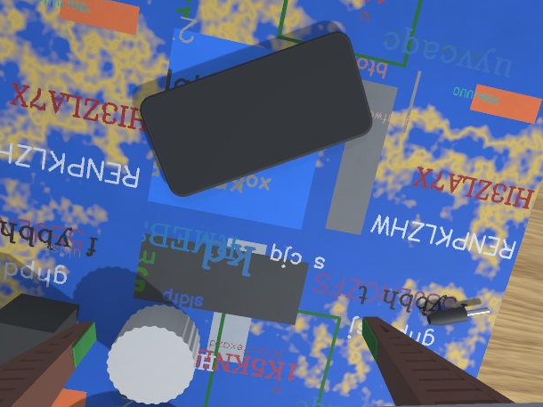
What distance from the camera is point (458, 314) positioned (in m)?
0.299

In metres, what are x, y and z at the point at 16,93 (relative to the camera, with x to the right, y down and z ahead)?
(-0.163, -0.071, 0.262)

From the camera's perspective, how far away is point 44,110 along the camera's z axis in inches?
10.45

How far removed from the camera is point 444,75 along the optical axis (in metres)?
0.276

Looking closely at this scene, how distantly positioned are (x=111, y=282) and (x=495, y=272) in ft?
0.914

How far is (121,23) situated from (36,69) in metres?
0.062

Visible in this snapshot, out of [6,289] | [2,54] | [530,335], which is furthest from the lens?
[530,335]

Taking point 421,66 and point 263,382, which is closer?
point 421,66

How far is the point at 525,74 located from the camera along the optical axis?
27.9cm

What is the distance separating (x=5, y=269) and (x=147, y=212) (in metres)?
0.107

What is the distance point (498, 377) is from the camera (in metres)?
1.040

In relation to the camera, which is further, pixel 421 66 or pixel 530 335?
pixel 530 335

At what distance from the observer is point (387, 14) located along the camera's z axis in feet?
0.874

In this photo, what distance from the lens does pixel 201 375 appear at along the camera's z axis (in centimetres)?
30.8

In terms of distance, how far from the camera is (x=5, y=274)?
28.5 cm

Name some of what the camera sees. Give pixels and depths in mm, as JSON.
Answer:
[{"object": "cap", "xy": [154, 354], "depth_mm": 268}, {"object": "cube", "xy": [24, 327], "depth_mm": 251}, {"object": "plug", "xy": [453, 315], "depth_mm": 299}, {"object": "phone", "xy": [258, 114], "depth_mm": 266}]

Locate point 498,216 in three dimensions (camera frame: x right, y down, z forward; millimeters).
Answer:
(163, 10, 297)

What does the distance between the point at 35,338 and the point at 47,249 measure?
6.1cm
